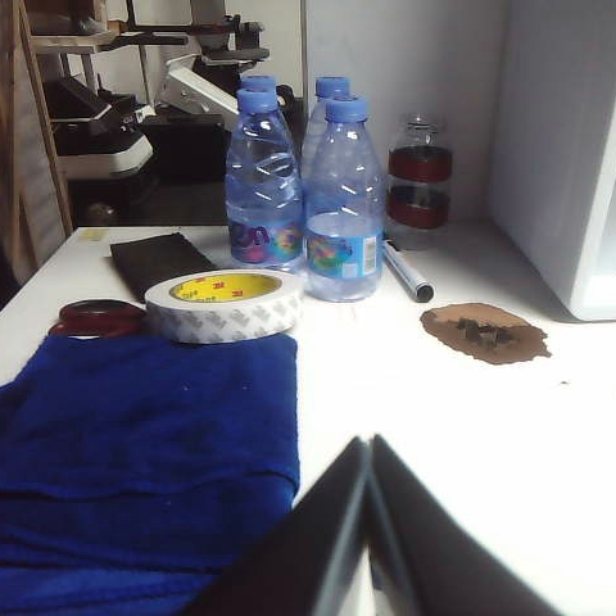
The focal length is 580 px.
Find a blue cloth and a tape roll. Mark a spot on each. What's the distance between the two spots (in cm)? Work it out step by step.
Blue cloth: at (134, 454), depth ≈ 30.4 cm
Tape roll: at (225, 304), depth ≈ 39.5 cm
Difference in the image plane ≈ 8.3 cm
Depth difference = 39.5 − 30.4 = 9.1 cm
Straight-line distance = √(difference in the image plane² + depth difference²) = √(8.3² + 9.1²) = 12.3 cm
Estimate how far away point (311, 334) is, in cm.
44.7
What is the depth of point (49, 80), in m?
2.531
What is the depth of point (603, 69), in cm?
40.1
